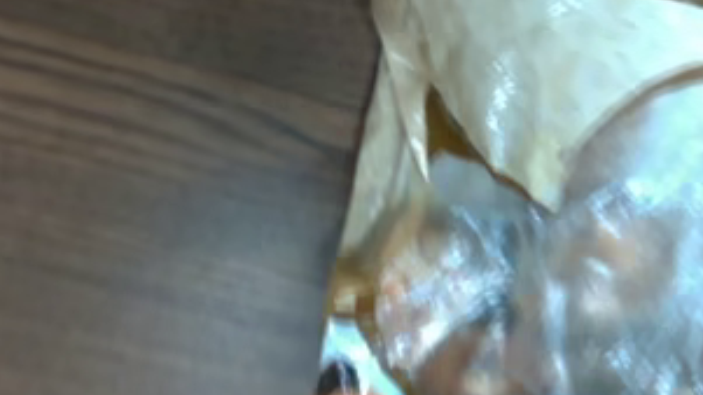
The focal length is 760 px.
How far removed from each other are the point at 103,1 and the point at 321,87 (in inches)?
2.28

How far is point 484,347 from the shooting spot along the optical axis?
0.201 meters

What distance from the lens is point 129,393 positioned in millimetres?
257

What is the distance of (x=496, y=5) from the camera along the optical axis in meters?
0.151

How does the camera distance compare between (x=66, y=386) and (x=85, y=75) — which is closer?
(x=85, y=75)

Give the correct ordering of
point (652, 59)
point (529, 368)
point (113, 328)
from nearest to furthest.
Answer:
point (652, 59)
point (529, 368)
point (113, 328)

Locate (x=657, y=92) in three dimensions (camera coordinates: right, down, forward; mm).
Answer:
(67, -23, 162)

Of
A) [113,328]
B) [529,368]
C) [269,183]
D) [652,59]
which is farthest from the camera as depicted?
[113,328]

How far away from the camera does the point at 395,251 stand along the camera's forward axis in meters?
0.200

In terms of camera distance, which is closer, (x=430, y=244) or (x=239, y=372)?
(x=430, y=244)

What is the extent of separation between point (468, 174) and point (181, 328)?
110mm

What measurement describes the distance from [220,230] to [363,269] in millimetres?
48

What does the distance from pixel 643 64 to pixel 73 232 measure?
165mm

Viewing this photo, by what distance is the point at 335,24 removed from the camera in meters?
0.195

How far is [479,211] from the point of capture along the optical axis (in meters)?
0.190

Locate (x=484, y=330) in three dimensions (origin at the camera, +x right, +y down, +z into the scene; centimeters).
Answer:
(3.6, 3.6, 20.0)

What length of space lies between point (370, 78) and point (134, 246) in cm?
8.8

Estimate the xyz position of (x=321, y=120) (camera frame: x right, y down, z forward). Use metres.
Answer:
(-0.008, -0.021, 0.207)

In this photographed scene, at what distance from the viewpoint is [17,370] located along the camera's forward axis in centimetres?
25.6

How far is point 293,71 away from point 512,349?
0.304 ft

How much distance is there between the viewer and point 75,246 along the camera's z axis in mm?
232

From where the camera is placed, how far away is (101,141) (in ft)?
0.708

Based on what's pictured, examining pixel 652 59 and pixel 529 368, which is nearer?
pixel 652 59
